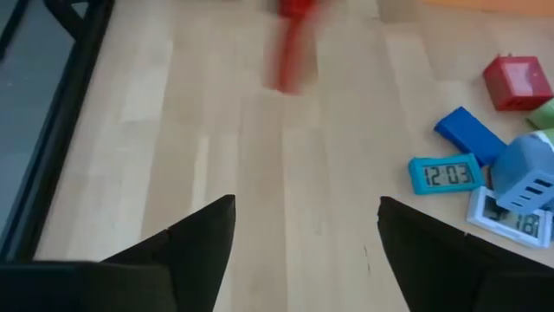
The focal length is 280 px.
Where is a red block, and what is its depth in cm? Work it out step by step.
Pixel: (518, 86)
Edge pixels: (506, 56), (527, 109)
Size in the image = sqrt((527 - 506)^2 + (109 - 56)^2) = 57 px
Actual size: about 6.4 cm
Distance from the camera = focal length * actual size / size in the image = 280 * 6.4 / 57 = 31.4 cm
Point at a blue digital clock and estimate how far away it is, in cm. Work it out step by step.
Pixel: (447, 174)
Edge pixels: (411, 177), (481, 171)
Size in the image = sqrt((481 - 411)^2 + (177 - 171)^2) = 70 px
Actual size: about 6.6 cm
Distance from the camera = focal length * actual size / size in the image = 280 * 6.6 / 70 = 26.4 cm
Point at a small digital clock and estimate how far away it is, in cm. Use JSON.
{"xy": [524, 228], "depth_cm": 24.9}
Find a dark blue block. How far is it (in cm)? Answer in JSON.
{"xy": [459, 126], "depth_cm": 29.2}
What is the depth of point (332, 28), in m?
0.377
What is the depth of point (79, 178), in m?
0.297
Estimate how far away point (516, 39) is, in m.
0.359
